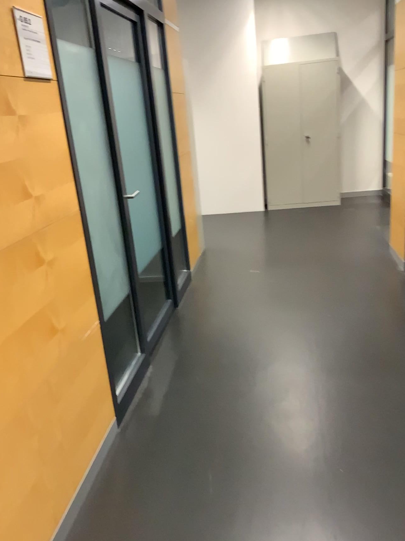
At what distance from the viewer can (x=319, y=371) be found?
9.02 feet

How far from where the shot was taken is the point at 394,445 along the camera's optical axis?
213 cm

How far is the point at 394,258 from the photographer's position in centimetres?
442

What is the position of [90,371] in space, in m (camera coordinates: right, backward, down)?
(-0.48, -2.15, 0.44)

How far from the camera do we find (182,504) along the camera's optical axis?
1906 mm

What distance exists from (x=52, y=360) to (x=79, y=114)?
3.50 feet

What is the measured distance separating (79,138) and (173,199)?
2.04m

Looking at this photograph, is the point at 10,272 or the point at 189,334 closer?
the point at 10,272

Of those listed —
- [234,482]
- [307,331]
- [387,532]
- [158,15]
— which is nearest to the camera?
[387,532]

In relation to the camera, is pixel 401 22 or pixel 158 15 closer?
pixel 401 22

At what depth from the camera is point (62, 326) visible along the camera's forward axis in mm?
1868

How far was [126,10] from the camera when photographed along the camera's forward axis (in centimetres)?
317

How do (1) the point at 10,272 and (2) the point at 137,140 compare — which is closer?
(1) the point at 10,272

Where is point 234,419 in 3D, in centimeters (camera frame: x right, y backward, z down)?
(15, -241, 72)

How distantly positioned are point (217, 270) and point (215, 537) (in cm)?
303

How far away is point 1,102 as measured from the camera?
150 cm

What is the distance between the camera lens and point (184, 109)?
14.6 feet

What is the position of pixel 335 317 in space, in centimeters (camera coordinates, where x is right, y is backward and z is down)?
(91, -342, 32)

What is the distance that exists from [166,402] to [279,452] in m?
0.70

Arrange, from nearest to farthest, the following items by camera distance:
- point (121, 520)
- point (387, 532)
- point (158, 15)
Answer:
point (387, 532) → point (121, 520) → point (158, 15)

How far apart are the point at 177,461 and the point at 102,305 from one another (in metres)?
0.76

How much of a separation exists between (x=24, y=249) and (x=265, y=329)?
2052 millimetres

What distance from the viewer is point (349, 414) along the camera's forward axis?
236cm
